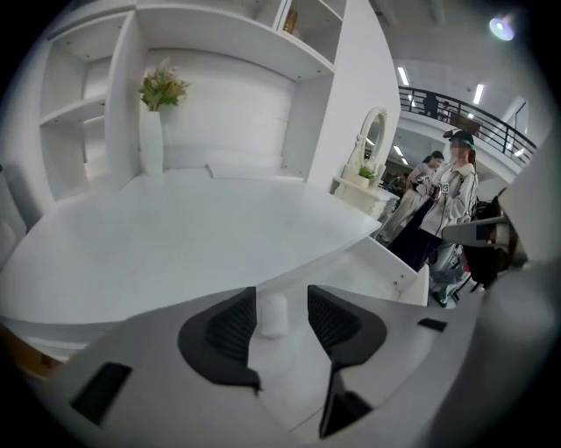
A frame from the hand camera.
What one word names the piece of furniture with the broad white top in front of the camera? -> Desk
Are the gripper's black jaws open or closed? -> They are open
What distance separates the drawer at (387, 267) from the camera (cm)? Answer in a sentence. -> Its depth is about 33.1 centimeters.
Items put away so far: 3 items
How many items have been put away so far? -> So far, 3 items have been put away.
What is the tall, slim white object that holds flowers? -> A vase
